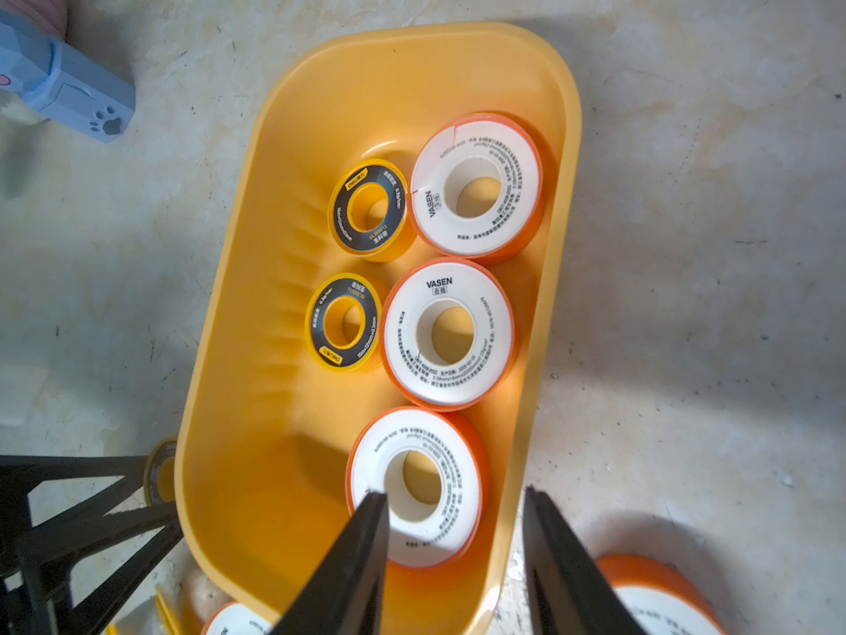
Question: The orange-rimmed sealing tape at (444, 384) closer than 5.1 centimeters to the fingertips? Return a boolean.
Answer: False

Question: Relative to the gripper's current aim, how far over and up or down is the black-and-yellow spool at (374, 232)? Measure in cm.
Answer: Left by 4.0 centimeters, up by 3.3 centimeters

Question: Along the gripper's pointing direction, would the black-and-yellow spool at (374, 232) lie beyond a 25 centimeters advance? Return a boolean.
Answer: False

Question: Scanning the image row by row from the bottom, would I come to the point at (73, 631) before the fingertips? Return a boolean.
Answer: True

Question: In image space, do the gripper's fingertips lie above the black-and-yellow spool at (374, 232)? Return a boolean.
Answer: False

